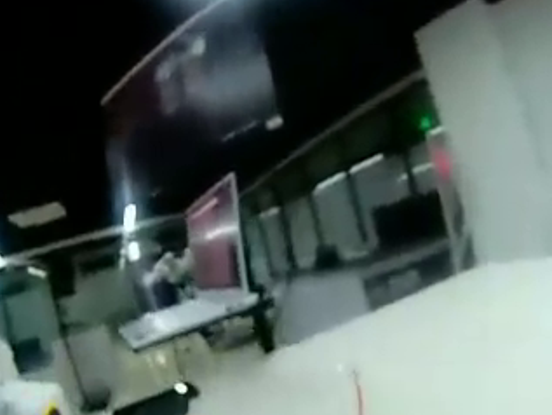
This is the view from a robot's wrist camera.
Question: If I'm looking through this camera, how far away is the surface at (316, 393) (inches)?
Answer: Approximately 18.6 in.

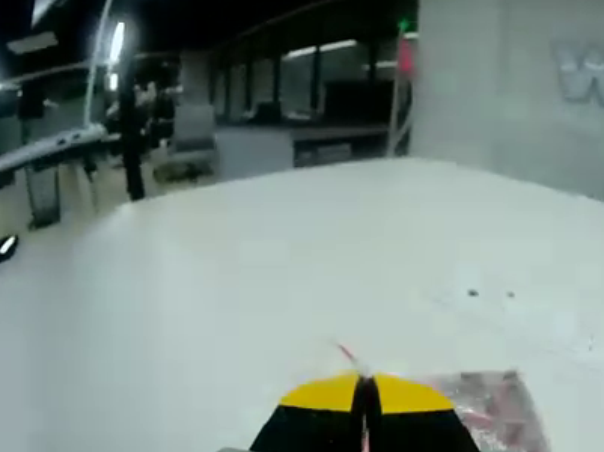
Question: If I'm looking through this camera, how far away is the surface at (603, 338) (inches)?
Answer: Approximately 6.0 in.

